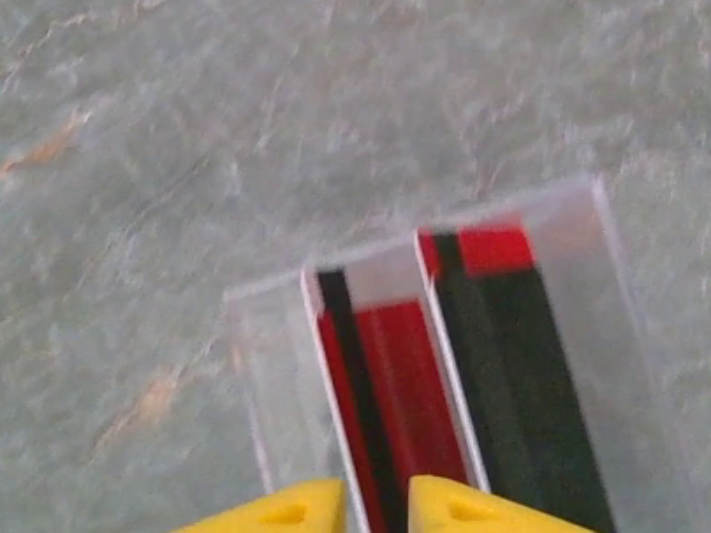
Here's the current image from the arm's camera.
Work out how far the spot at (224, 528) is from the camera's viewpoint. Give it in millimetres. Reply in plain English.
The z-distance from the camera to the spot at (224, 528) is 76 millimetres.
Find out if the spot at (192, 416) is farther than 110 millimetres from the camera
Yes.
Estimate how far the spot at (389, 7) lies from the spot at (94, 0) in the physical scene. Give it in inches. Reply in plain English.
From the spot at (94, 0) to the spot at (389, 7) it is 4.4 inches.
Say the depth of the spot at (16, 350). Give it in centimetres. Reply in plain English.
The range from the camera to the spot at (16, 350) is 24.9 centimetres.
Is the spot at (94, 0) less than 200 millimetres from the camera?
No.
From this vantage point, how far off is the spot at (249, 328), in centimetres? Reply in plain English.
From the lens, the spot at (249, 328) is about 23.2 centimetres away.
